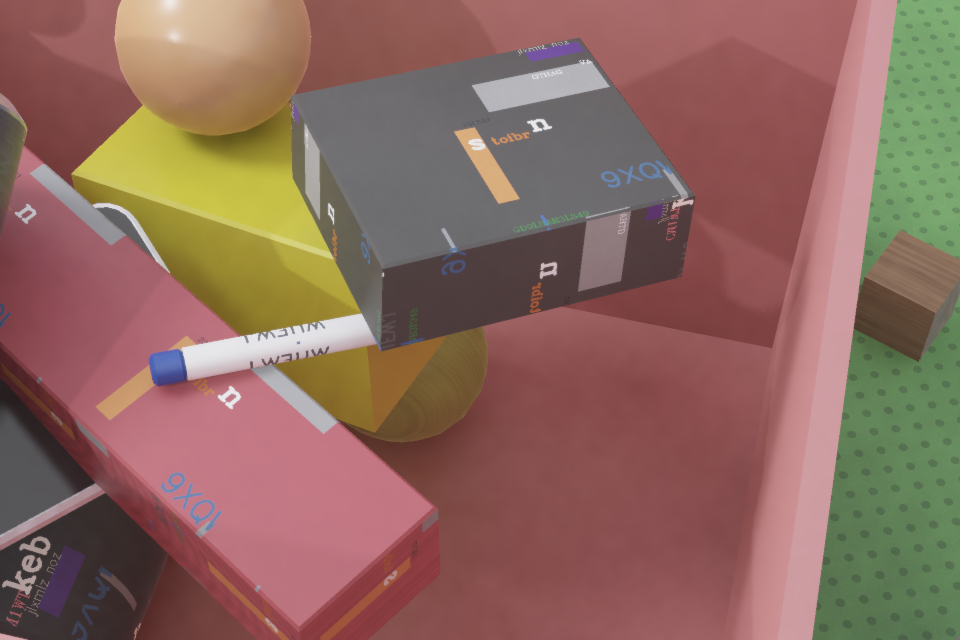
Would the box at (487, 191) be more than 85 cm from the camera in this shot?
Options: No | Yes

No

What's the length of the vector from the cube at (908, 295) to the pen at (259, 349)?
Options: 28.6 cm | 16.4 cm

28.6 cm

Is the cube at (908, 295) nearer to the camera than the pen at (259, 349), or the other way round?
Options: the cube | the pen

the pen

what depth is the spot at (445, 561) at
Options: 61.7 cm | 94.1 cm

61.7 cm

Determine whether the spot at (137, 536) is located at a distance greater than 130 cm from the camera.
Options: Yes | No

No

